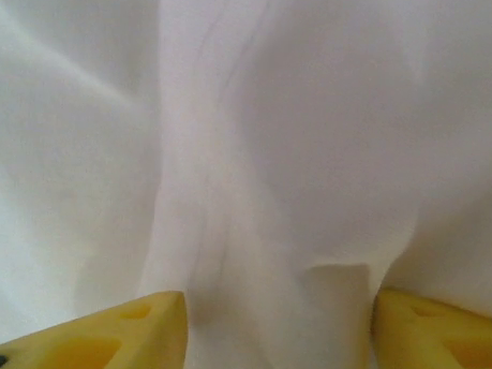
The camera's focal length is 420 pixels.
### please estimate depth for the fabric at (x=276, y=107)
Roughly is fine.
4 inches.

